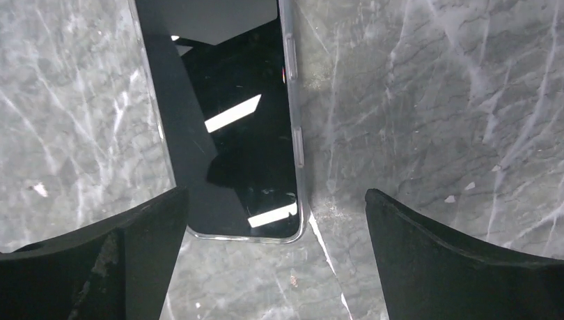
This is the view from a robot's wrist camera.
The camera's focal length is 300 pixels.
Depth reading at point 368,256? A rough figure will do. -> 164 mm
If I'm looking through this camera, how far away is point 267,5? A rough figure will do. -> 130 mm
Say the depth of point 460,222. A rough figure will do. -> 146 mm
Which of point 351,277 or point 322,75 is the shorter distance from the camera? -> point 322,75
